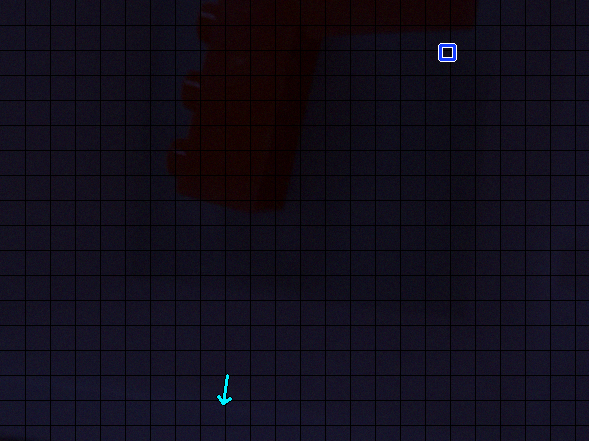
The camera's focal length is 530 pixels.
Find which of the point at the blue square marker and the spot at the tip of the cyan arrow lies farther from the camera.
the point at the blue square marker
